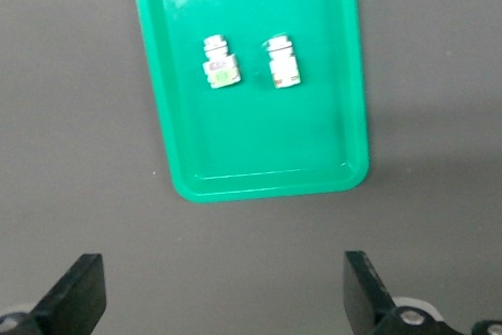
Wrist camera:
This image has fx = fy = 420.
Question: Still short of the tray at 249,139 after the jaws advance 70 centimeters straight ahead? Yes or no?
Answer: no

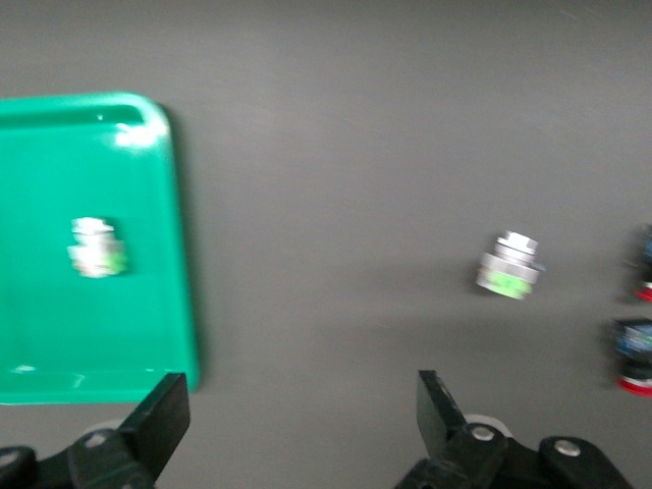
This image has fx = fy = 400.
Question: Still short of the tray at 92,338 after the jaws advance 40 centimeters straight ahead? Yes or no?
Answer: no

